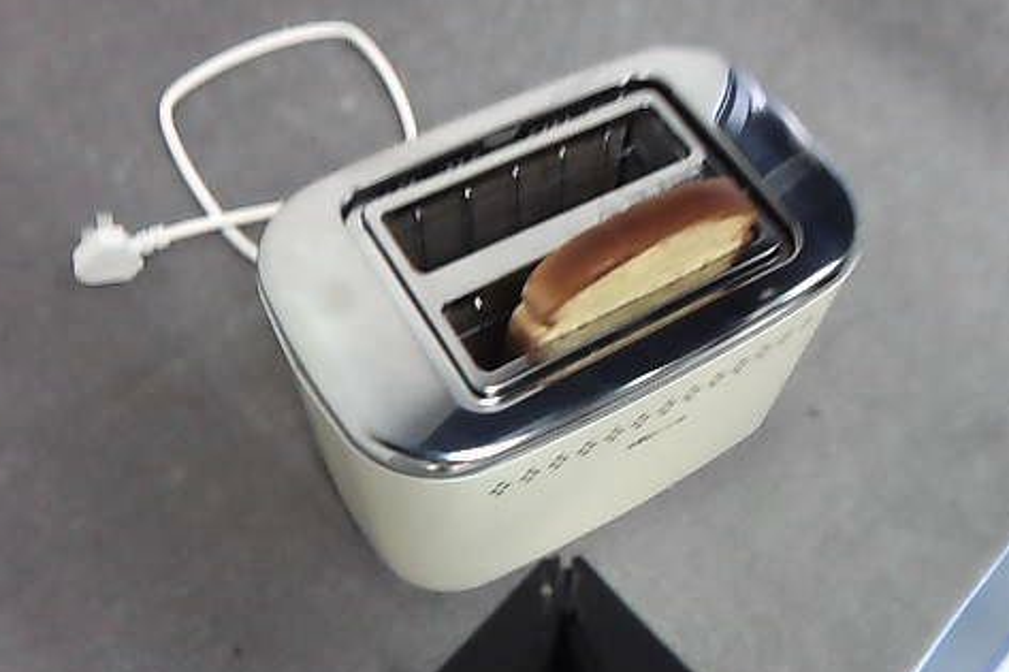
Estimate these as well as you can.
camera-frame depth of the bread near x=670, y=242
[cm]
It's about 36.2 centimeters away.
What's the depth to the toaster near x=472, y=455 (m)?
About 0.358 meters.
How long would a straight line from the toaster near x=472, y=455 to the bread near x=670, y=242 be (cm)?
Looks like 10.9 centimeters.
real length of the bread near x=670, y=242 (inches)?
I'd put the bread near x=670, y=242 at 4.2 inches.
